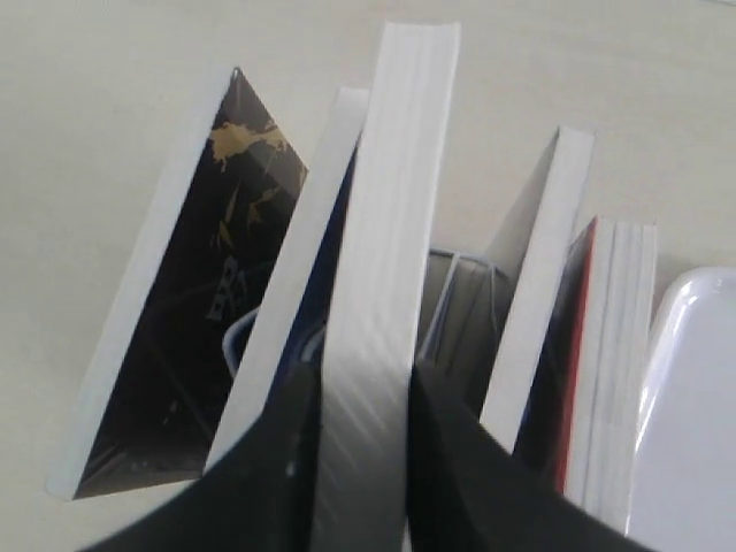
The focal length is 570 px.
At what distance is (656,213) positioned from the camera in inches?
14.83

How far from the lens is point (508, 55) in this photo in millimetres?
429

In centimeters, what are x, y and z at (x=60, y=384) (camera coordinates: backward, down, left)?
(-40.3, 9.3, 21.5)

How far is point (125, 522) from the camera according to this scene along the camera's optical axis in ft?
1.212

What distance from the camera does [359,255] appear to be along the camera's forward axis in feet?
0.344

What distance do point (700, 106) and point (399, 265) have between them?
38.0 cm

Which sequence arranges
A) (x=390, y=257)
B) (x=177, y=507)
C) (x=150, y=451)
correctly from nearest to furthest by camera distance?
1. (x=177, y=507)
2. (x=390, y=257)
3. (x=150, y=451)

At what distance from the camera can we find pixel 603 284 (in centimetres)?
15.7

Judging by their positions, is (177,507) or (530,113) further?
(530,113)

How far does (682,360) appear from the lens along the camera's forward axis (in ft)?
1.130

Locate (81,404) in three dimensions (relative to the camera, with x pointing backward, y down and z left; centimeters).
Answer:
(-16.9, 4.5, 8.4)

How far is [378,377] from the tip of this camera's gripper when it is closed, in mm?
24

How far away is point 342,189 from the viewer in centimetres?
18.2

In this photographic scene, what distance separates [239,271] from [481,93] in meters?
0.268

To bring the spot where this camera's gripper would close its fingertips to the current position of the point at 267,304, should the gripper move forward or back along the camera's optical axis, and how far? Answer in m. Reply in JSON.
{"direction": "forward", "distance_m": 0.050}

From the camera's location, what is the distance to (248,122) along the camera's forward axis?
212 millimetres

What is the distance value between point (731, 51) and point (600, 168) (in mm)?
128

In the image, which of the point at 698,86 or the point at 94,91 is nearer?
the point at 698,86

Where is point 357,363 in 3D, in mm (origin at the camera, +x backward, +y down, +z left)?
(-100, 20, 2)

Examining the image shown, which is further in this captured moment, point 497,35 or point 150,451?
point 497,35

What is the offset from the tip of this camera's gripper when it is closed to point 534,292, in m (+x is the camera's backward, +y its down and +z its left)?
(-0.039, -0.021, -0.048)

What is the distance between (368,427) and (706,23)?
44.5 cm

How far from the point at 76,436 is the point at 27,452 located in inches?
11.13

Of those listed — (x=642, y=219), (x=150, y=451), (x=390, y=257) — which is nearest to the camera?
(x=390, y=257)

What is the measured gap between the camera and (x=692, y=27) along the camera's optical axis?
1.352 feet

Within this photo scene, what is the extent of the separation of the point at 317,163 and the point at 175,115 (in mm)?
317

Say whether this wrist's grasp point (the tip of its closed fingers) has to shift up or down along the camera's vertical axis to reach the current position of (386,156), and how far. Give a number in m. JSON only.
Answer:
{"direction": "up", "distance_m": 0.050}
